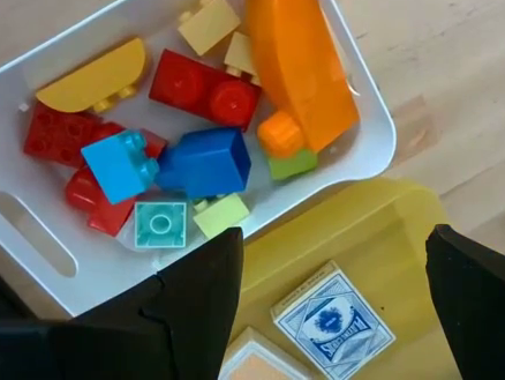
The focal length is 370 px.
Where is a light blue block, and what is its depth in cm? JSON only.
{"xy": [159, 216], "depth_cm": 23.9}
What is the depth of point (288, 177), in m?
0.259
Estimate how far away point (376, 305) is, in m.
0.326
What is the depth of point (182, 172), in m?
0.222
